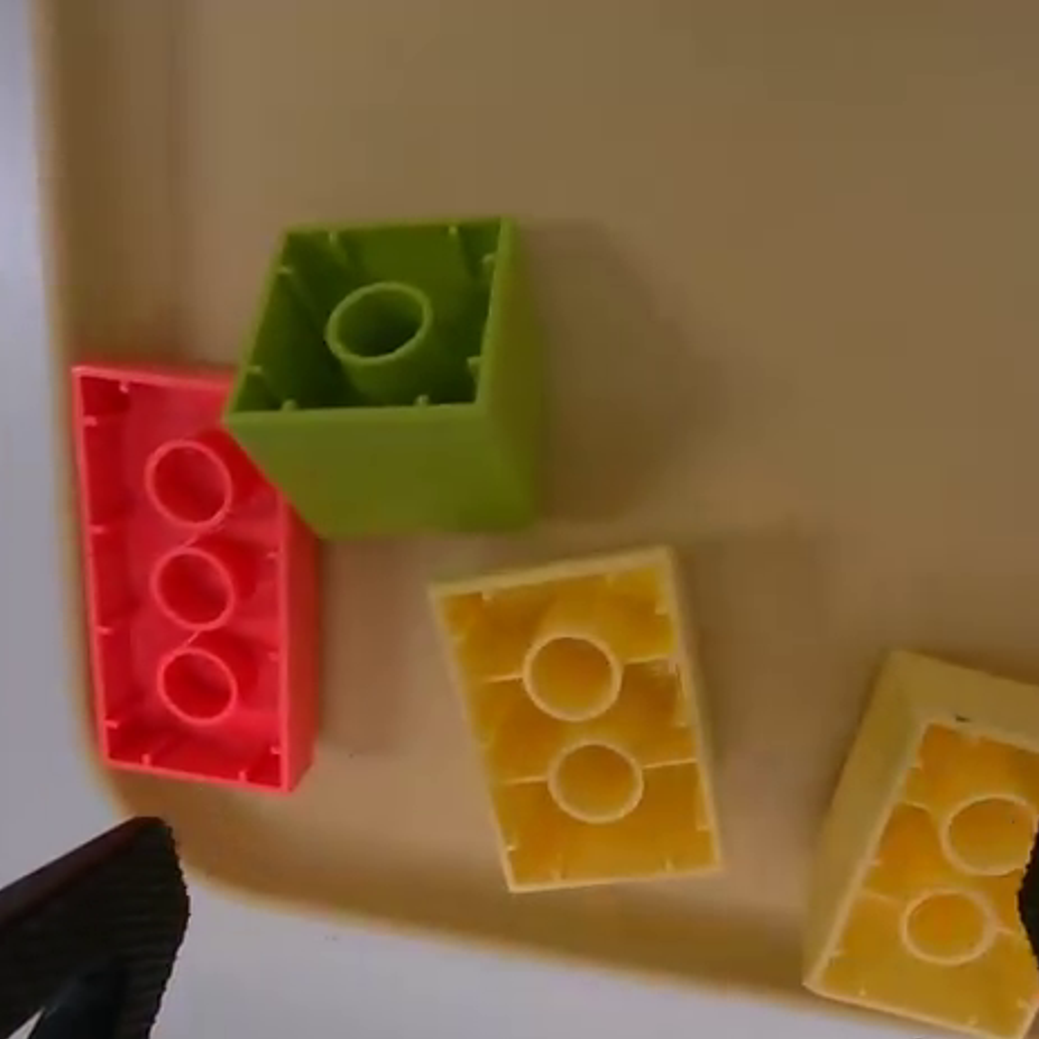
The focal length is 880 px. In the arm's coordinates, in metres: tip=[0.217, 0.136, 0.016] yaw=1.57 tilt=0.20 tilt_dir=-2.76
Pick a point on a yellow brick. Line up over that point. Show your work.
Yellow brick: at (966, 755)
Going straight down, the gripper lands at: (622, 734)
Offset right in the image ≈ 0.047 m
Offset up in the image ≈ -0.002 m
Image right, in the arm's axes = (cos(yaw), sin(yaw)) = (cos(1.57), sin(1.57)) = (0.001, 1.000)
Image up, in the arm's axes = (-sin(yaw), cos(yaw)) = (-1.000, 0.001)
Move = offset right × image right + offset up × image up = 0.047 × (0.001, 1.000) + (-0.002) × (-1.000, 0.001) = (0.002, 0.047) m
New position = tip + move = (0.217, 0.136) + (0.002, 0.047) = (0.219, 0.183) m
Length of the move = √(0.002² + 0.047²) = 0.047 m
Lined up to begin with (within 0.02 m)? 0.047 ≥ 0.02, so no
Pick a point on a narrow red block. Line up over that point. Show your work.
Narrow red block: at (203, 568)
Going straight down, the gripper lands at: (622, 734)
Offset right in the image ≈ -0.067 m
Offset up in the image ≈ 0.019 m
Image right, in the arm's axes = (cos(yaw), sin(yaw)) = (cos(1.57), sin(1.57)) = (0.001, 1.000)
Image up, in the arm's axes = (-sin(yaw), cos(yaw)) = (-1.000, 0.001)
Move = offset right × image right + offset up × image up = -0.067 × (0.001, 1.000) + 0.019 × (-1.000, 0.001) = (-0.019, -0.067) m
New position = tip + move = (0.217, 0.136) + (-0.019, -0.067) = (0.198, 0.069) m
Length of the move = √((-0.019)² + (-0.067)²) = 0.070 m
Lined up to begin with (within 0.02 m)? 0.070 ≥ 0.02, so no
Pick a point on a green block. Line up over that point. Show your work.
Green block: at (382, 324)
Going straight down, the gripper lands at: (622, 734)
Offset right in the image ≈ -0.032 m
Offset up in the image ≈ 0.056 m
Image right, in the arm's axes = (cos(yaw), sin(yaw)) = (cos(1.57), sin(1.57)) = (0.001, 1.000)
Image up, in the arm's axes = (-sin(yaw), cos(yaw)) = (-1.000, 0.001)
Move = offset right × image right + offset up × image up = -0.032 × (0.001, 1.000) + 0.056 × (-1.000, 0.001) = (-0.056, -0.032) m
New position = tip + move = (0.217, 0.136) + (-0.056, -0.032) = (0.161, 0.104) m
Length of the move = √((-0.056)² + (-0.032)²) = 0.064 m
Lined up to begin with (within 0.02 m)? 0.064 ≥ 0.02, so no
